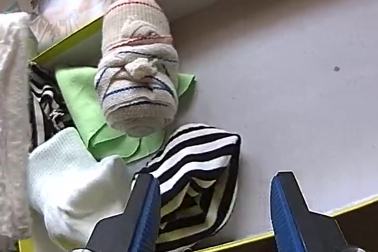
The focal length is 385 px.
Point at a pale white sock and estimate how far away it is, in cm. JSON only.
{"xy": [73, 186], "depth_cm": 20.2}
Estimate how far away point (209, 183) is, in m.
0.18
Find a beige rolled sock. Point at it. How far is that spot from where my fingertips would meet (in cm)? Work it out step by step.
Where the fingertips would meet: pixel (215, 190), depth: about 12.9 cm
Beige rolled sock: pixel (138, 73), depth: about 19.7 cm
Forward = object depth - fingertip depth = 19.7 - 12.9 = 6.8 cm
Right of the fingertips: about -3.9 cm
Down from the fingertips: about -4.2 cm
Total distance = sqrt(forward^2 + right^2 + down^2) = sqrt(6.8^2 + (-3.9)^2 + (-4.2)^2) = 8.9 cm
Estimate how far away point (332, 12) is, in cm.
21.1
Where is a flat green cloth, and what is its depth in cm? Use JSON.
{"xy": [82, 98], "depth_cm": 24.4}
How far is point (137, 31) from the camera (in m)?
0.21
